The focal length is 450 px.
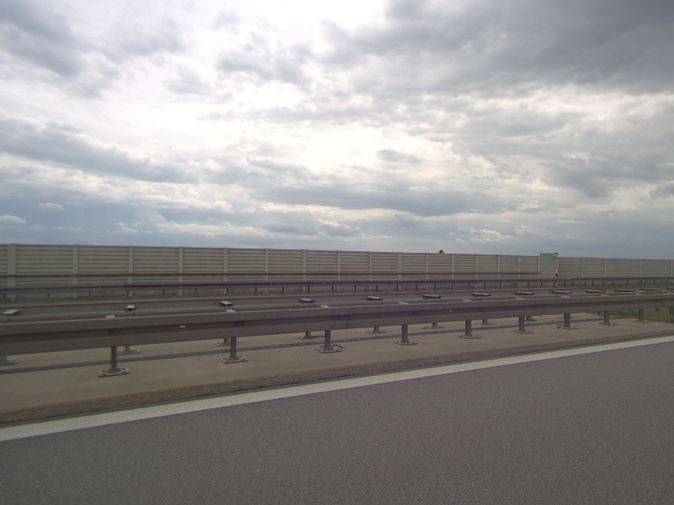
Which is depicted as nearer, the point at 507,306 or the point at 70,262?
the point at 507,306

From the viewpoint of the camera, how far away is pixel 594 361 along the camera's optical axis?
6111 millimetres

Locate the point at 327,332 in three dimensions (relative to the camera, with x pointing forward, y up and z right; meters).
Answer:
(7.53, -1.27, -0.14)

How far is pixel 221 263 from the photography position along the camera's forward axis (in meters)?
21.9

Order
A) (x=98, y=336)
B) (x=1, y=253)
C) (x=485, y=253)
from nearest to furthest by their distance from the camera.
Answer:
(x=98, y=336) → (x=1, y=253) → (x=485, y=253)

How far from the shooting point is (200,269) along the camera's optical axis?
70.6 feet

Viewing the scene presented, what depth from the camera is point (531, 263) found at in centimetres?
3146

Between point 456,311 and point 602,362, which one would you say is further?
point 456,311

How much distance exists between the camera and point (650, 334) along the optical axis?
8073mm

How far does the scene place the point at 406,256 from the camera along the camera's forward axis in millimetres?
26619

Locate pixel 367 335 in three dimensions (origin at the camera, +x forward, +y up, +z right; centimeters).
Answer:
(702, -125, 48)

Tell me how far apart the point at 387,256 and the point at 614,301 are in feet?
56.9

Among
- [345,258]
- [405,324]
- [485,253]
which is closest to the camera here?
[405,324]

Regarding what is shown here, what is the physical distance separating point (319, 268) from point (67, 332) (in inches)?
763

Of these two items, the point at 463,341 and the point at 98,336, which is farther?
the point at 463,341

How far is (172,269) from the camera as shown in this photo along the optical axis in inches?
825

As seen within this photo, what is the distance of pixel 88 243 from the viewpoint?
19566 mm

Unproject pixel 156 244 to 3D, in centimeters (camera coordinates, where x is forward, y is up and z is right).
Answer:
(2067, 35, -796)

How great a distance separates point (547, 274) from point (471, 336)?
2641 centimetres

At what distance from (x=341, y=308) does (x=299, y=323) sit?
64cm

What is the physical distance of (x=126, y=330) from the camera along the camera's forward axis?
508 centimetres

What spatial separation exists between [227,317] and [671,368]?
5831 mm

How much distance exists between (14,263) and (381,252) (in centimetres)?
1677
